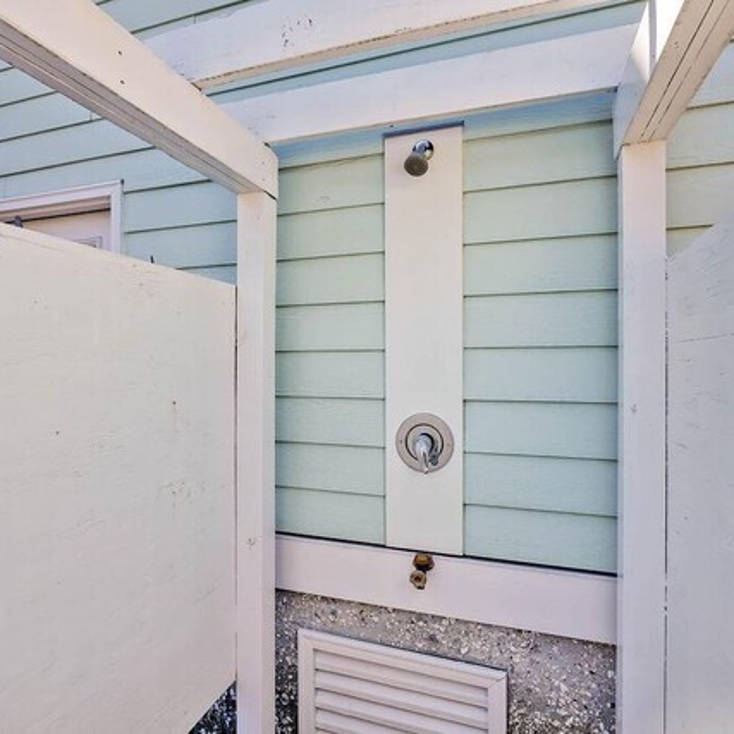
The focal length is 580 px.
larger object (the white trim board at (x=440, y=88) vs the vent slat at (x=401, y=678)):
the white trim board
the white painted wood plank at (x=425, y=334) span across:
0.2 meters
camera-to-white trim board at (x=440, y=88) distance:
1.6 meters
